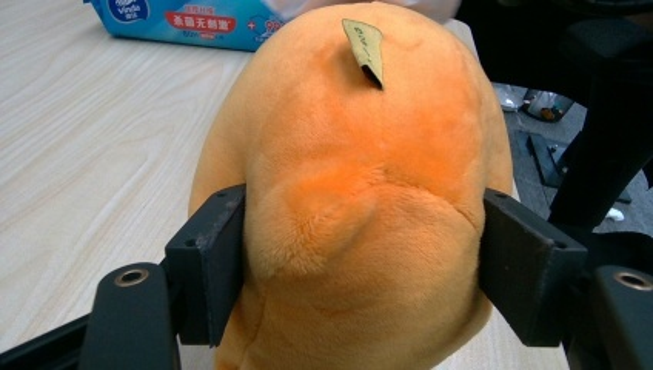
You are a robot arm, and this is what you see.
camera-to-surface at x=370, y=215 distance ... 66mm
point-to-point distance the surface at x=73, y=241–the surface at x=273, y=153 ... 141mm
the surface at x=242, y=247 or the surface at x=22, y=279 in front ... The surface at x=242, y=247
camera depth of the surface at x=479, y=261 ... 85mm
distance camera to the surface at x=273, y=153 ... 76mm
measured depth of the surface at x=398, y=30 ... 84mm
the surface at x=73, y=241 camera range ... 158mm
